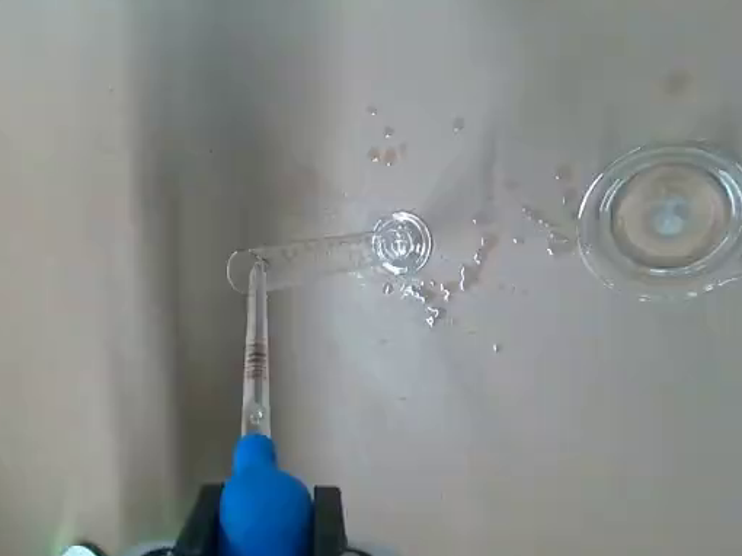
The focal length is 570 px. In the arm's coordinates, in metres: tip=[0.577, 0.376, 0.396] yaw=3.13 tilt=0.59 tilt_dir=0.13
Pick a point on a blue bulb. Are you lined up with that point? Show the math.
Blue bulb: at (262, 526)
Spot straight below the gripper: (550, 304)
Gap right in the image ≈ 0.013 m (measured parallel to the ground, though from here the point appears left of the landing spot)
Gap up in the image ≈ 0.011 m (measured parallel to the ground, though from here the point appears below the landing spot)
Image right, in the arm's axes = (cos(yaw), sin(yaw)) = (cos(3.13), sin(3.13)) = (-1.000, 0.012)
Image up, in the arm's axes = (-sin(yaw), cos(yaw)) = (-0.012, -1.000)
Move = gap right × image right + gap up × image up = 0.013 × (-1.000, 0.012) + 0.011 × (-0.012, -1.000) = (-0.013, -0.011) m
Goal = tip + move = (0.577, 0.376) + (-0.013, -0.011) = (0.564, 0.365) m
Length of the move = √((-0.013)² + (-0.011)²) = 0.017 m
Lined up (within 0.02 m)? 0.017 < 0.02, so yes
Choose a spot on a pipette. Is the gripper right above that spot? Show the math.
Pipette: at (259, 443)
Spot straight below the gripper: (550, 304)
Gap right in the image ≈ -0.009 m
Gap up in the image ≈ 0.016 m (measured parallel to the ground, though from here the point appears below the landing spot)
Image right, in the arm's axes = (cos(yaw), sin(yaw)) = (cos(3.13), sin(3.13)) = (-1.000, 0.012)
Image up, in the arm's axes = (-sin(yaw), cos(yaw)) = (-0.012, -1.000)
Move = gap right × image right + gap up × image up = -0.009 × (-1.000, 0.012) + 0.016 × (-0.012, -1.000) = (0.009, -0.016) m
Goal = tip + move = (0.577, 0.376) + (0.009, -0.016) = (0.586, 0.360) m
Length of the move = √(0.009² + (-0.016)²) = 0.018 m
Lined up (within 0.02 m)? 0.018 < 0.02, so yes
